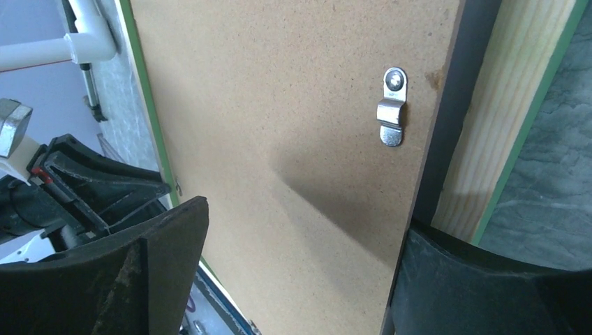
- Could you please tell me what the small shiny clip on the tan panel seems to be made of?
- Shiny metal
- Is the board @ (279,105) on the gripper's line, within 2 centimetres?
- nope
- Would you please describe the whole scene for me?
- A flat tan board fills the middle of the view, with a small shiny clip fixed to it near a dark edge. Black gripper fingers reach in from the bottom, and another black gripper or robotic device is visible at the left. A strip of wood with a green edge and a grey, textured surface are on the right.
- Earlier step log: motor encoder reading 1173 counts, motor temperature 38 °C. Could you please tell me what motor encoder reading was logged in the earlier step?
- The logged motor encoder reading was 1173 counts.
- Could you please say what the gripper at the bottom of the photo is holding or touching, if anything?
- Its black fingers appear to be on either side of the tan board, near its dark edge, but it isn't clear whether they are touching it.
